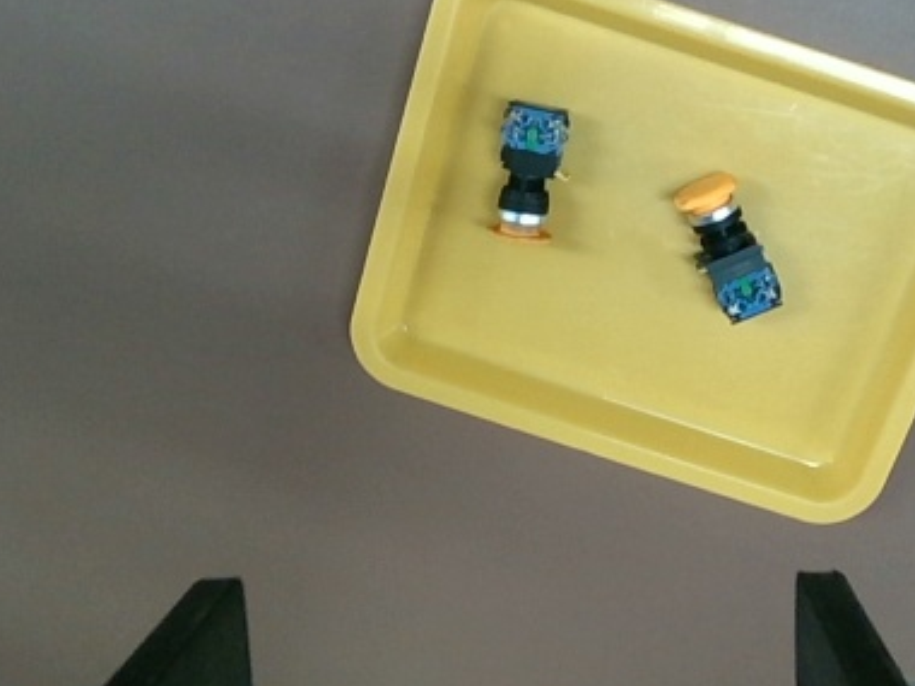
- Relative to the gripper, how far over to the left or right is the yellow tray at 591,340? Answer in mm. Write numbers in words.
- right by nineteen millimetres
- Give the two-axis move, ignoring depth, that centers the gripper on the yellow-orange cap at 704,196. Answer in mm. Write numbers in words.
- right by eighty millimetres, up by forty-eight millimetres
- How far ahead of the fingertips is the yellow tray, measured along the gripper's pointing direction? Answer in mm. Write numbers in words.
- four hundred eight millimetres
